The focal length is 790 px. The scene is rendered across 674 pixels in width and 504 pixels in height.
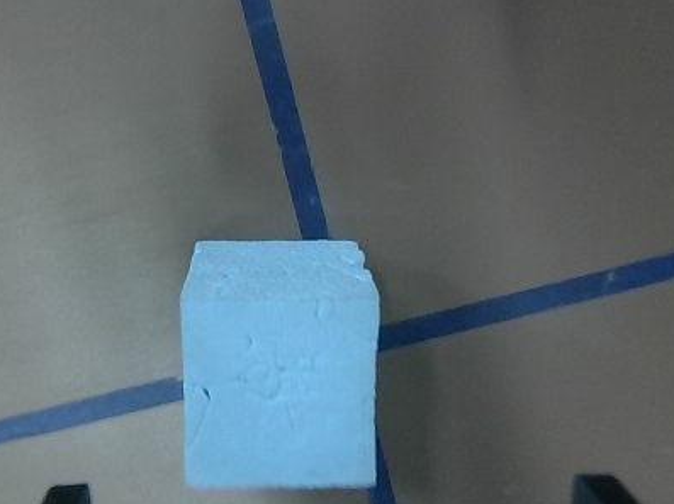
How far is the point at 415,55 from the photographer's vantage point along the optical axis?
10.64 inches

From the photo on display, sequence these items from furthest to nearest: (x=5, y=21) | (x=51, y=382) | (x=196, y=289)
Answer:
(x=51, y=382) → (x=5, y=21) → (x=196, y=289)

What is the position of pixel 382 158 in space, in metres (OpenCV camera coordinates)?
(0.016, -0.033, 0.278)

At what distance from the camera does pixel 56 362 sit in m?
0.286

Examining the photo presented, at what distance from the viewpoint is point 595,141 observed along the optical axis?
0.284 metres

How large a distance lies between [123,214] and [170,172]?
0.023 meters

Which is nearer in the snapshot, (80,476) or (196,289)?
(196,289)

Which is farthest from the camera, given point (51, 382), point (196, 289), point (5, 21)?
point (51, 382)

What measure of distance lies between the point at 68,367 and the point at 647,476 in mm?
225

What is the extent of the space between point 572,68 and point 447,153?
0.051 meters

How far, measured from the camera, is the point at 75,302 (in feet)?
0.920

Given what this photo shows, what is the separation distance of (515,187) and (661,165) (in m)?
0.052

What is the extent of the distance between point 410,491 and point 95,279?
145mm

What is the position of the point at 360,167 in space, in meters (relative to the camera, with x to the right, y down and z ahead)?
(0.008, -0.030, 0.278)

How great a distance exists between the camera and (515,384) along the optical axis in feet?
0.999

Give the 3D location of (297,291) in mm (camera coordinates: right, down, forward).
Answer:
(-12, 11, 232)

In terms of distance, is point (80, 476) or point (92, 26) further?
point (80, 476)

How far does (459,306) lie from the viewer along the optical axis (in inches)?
11.59

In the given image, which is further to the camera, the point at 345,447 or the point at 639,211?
the point at 639,211

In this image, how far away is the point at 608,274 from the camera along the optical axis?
11.68 inches

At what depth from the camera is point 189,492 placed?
0.304 meters

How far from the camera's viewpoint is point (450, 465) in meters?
0.311

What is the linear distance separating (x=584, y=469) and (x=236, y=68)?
0.660 feet
